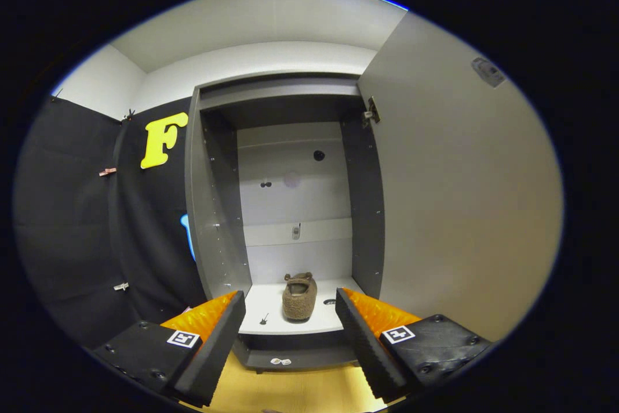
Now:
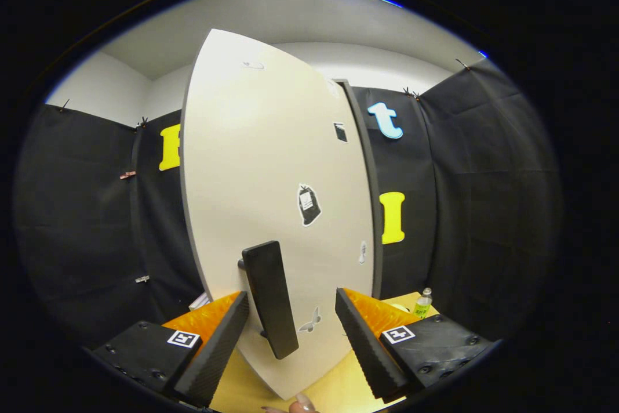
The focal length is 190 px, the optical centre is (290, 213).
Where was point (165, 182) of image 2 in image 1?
[146, 181]
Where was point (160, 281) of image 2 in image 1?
[140, 289]
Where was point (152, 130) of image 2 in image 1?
[137, 123]
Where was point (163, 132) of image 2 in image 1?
[148, 126]
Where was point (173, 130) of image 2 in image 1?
[159, 124]
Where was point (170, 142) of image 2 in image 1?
[155, 138]
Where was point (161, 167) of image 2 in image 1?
[143, 164]
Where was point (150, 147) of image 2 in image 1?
[134, 142]
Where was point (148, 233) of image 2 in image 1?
[127, 236]
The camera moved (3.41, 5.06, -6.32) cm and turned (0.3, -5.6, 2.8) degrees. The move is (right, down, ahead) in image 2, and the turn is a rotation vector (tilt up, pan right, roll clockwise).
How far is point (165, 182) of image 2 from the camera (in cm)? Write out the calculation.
In image 1: (146, 181)
Lens distortion: too large to triangulate
Estimated depth ≈ 82.8 cm
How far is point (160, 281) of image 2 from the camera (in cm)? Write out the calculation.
In image 1: (140, 289)
Lens distortion: too large to triangulate
Estimated depth ≈ 81.2 cm
